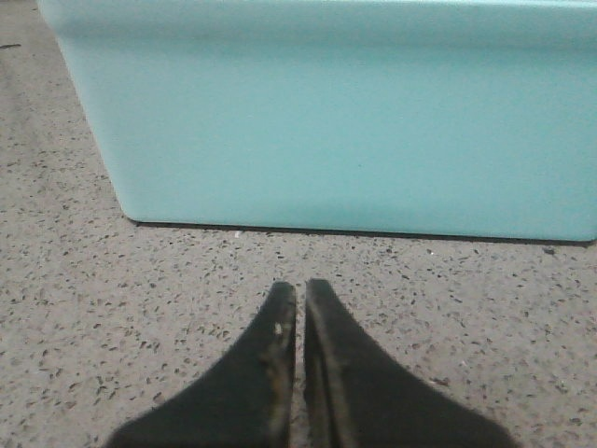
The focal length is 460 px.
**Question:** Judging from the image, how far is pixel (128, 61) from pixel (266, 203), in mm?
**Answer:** Around 79 mm, point to point.

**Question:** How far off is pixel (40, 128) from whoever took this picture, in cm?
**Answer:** Estimated at 30.3 cm.

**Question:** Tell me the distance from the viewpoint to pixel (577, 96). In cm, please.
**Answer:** Depth: 16.5 cm.

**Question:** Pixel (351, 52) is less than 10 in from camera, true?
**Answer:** Yes

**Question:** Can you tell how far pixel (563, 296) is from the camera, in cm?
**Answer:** Somewhere near 18.7 cm.

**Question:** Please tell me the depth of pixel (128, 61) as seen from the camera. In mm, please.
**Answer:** Estimated at 167 mm.

